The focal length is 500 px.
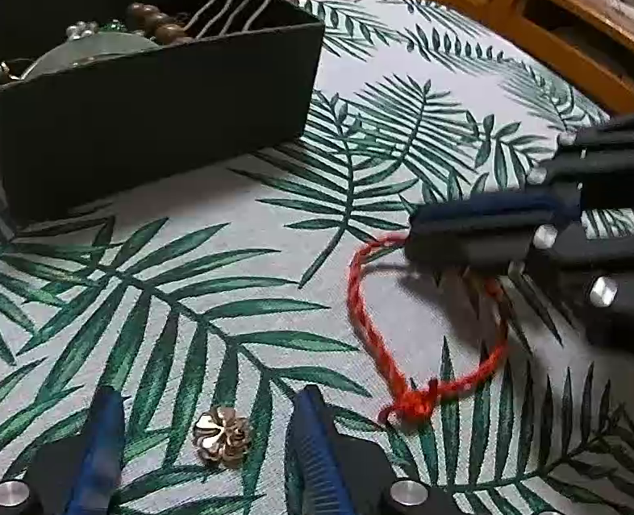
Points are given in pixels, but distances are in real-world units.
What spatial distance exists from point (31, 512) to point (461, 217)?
14.4cm

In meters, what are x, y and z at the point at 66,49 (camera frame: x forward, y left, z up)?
(0.183, 0.105, 0.093)

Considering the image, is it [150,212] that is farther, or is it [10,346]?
[150,212]

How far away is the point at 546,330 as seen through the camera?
0.177m

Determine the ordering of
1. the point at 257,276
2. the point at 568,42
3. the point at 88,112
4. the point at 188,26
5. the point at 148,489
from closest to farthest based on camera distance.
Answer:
the point at 148,489, the point at 88,112, the point at 257,276, the point at 188,26, the point at 568,42

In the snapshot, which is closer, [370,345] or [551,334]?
[370,345]

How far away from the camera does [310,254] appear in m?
0.174

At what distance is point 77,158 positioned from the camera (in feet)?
0.486

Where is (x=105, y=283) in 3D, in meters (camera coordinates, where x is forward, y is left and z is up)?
(0.146, 0.066, -0.008)

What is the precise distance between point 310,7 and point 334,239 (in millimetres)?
235

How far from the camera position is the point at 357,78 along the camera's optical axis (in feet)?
0.888

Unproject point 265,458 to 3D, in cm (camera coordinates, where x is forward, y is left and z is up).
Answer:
(12.2, 1.2, -5.2)

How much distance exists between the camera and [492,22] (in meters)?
1.130

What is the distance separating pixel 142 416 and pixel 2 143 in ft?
0.301

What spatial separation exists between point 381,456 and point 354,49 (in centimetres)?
26.8

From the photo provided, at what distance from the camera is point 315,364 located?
14.5 centimetres

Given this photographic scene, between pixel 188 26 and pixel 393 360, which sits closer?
pixel 393 360

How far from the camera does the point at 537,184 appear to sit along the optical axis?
15.7 cm

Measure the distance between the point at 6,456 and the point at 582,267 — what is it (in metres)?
0.164

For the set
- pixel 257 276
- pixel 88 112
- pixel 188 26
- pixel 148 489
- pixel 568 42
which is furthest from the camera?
pixel 568 42

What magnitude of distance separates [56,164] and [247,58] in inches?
2.97

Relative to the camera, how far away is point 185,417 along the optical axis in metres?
0.124

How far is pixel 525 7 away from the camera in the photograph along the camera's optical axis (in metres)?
1.057
